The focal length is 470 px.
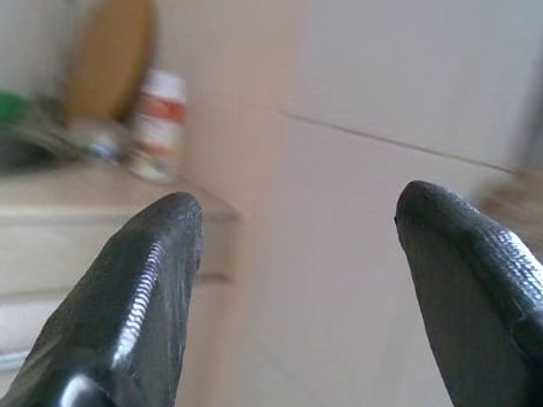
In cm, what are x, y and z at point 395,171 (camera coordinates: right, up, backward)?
(9.7, 2.5, -36.7)

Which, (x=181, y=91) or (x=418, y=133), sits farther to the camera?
(x=181, y=91)

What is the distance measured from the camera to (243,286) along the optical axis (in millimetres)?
531

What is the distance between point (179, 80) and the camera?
574 mm

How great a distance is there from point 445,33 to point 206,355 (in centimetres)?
42.5

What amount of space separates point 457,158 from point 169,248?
0.29 meters

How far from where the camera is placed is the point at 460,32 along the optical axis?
0.32m

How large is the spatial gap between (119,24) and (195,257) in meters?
0.81

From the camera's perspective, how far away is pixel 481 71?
0.31 metres

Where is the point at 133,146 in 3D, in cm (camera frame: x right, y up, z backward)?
(-18.1, 7.5, -60.0)

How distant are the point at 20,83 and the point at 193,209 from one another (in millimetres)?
925

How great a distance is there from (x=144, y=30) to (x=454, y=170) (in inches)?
23.71

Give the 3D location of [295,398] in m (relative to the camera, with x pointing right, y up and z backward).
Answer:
(0.022, -0.185, -0.454)

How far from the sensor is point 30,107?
82.3 centimetres

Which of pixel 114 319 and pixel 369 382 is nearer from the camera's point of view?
pixel 114 319

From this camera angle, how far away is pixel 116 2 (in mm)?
818

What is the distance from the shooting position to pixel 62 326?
59mm

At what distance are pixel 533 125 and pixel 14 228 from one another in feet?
1.29

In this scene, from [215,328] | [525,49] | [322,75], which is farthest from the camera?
[215,328]

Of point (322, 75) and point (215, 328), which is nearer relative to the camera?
point (322, 75)

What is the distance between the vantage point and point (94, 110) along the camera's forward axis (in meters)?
0.80

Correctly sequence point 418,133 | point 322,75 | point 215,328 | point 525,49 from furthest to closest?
point 215,328 → point 322,75 → point 418,133 → point 525,49

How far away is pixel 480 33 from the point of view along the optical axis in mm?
309
